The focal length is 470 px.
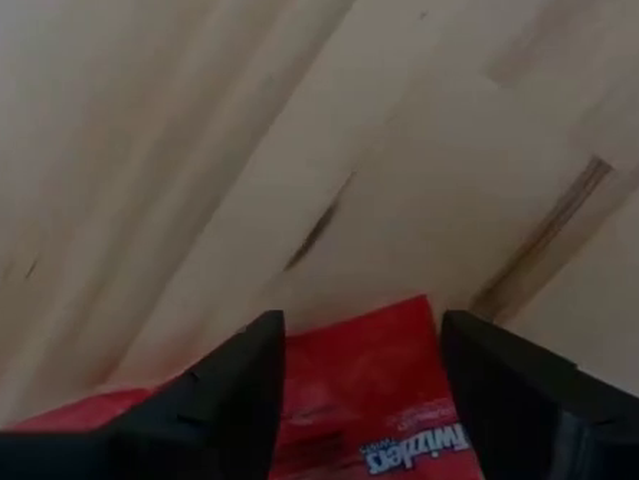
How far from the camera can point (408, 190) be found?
0.307 feet

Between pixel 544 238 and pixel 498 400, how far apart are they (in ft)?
0.108

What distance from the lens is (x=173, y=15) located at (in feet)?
0.311

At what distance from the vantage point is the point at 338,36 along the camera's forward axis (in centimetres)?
9.0

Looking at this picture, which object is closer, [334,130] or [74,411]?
[334,130]

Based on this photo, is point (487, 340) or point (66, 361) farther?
point (66, 361)

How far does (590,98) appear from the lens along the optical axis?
85 mm

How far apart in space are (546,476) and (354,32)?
81 millimetres

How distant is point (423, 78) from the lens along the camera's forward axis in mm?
89

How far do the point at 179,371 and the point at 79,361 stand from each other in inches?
1.07

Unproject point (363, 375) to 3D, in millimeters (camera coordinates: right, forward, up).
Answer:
(10, 102, -30)

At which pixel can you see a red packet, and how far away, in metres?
(387, 407), 0.102 metres

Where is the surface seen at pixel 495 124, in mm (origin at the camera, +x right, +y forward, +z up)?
(33, 88, 22)

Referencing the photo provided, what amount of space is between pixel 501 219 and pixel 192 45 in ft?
0.234

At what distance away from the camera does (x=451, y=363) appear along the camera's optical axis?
0.325ft

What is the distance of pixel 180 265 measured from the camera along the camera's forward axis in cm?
10.6

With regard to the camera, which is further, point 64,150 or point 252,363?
point 64,150

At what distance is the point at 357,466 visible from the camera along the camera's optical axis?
0.344 ft
